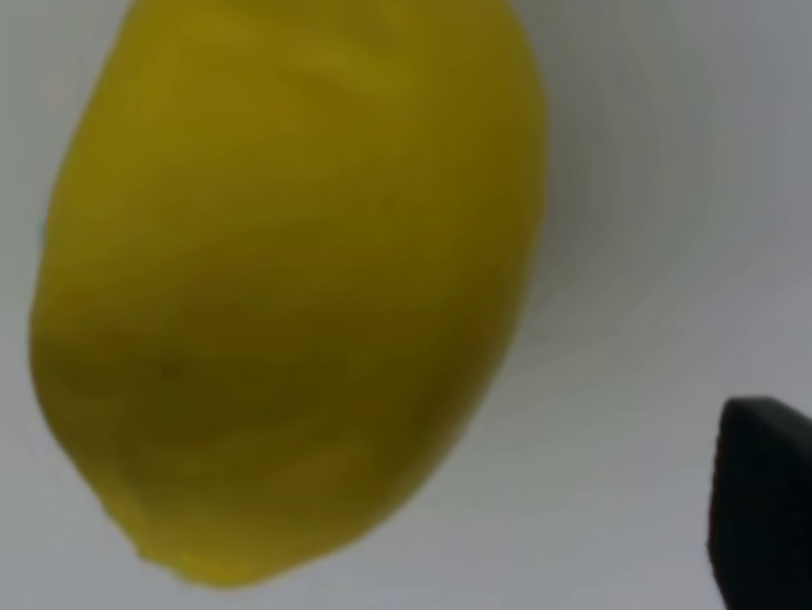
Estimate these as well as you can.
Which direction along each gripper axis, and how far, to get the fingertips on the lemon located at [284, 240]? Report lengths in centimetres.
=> Left 0.3 cm, up 2.5 cm, forward 0.6 cm
